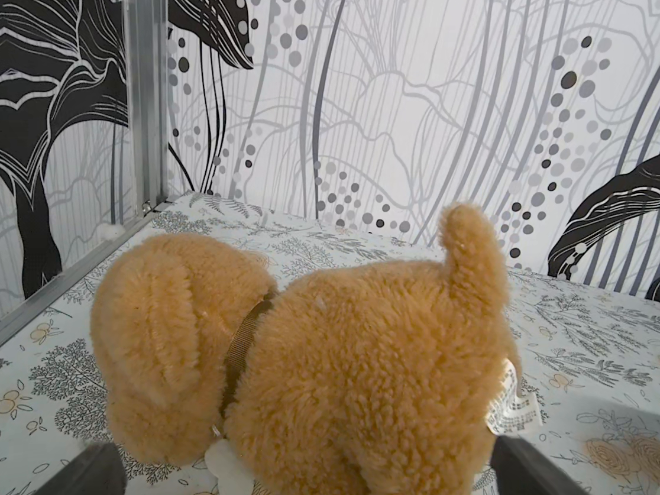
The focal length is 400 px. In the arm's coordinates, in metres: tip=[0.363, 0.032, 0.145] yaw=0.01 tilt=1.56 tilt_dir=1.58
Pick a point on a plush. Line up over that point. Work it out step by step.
Plush: at (339, 364)
Going straight down, the gripper lands: below the picture
Error right in the picture ≈ 0.025 m
Error up in the picture ≈ 0.067 m
Picture right, in the arm's axes = (cos(yaw), sin(yaw)) = (cos(0.01), sin(0.01)) = (1.000, 0.010)
Picture up, in the arm's axes = (-sin(yaw), cos(yaw)) = (-0.010, 1.000)
Move = error right × picture right + error up × picture up = 0.025 × (1.000, 0.010) + 0.067 × (-0.010, 1.000) = (0.024, 0.067) m
Target = tip + move = (0.363, 0.032) + (0.024, 0.067) = (0.387, 0.099) m
Length of the move = √(0.024² + 0.067²) = 0.071 m
Lined up already (within 0.02 m)? 0.071 ≥ 0.02, so no
